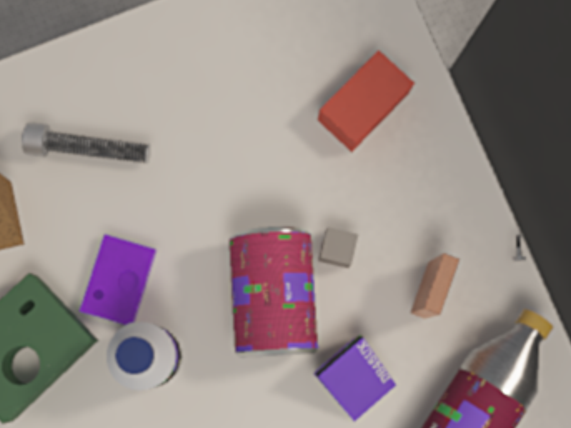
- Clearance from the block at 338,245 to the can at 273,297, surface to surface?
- 0.8 cm
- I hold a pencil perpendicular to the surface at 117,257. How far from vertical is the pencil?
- 0 degrees
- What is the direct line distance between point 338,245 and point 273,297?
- 9.0 cm
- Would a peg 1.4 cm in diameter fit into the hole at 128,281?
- yes
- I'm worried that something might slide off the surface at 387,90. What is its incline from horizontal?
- 0 degrees
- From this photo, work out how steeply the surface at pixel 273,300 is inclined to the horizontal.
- 1 degree
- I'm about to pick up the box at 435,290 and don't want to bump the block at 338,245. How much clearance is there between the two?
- 6.8 cm
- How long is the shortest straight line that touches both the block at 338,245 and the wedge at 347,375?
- 6.4 cm
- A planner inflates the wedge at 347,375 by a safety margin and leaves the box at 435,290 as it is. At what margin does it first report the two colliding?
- 5.3 cm
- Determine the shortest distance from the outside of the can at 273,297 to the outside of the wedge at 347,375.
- 1.4 cm
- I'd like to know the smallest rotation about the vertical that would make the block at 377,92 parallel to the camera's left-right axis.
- 46 degrees
